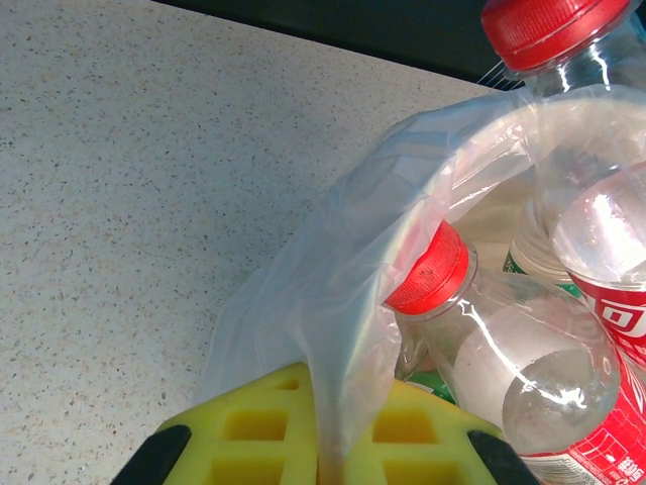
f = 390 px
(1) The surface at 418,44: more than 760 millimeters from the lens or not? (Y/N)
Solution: N
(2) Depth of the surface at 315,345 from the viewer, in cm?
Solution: 7.7 centimeters
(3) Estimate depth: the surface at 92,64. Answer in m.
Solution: 0.373 meters
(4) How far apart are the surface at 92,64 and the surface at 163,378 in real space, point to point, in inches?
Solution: 11.9 inches
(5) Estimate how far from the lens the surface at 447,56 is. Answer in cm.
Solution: 56.8 centimeters
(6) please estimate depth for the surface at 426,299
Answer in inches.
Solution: 4.3 inches
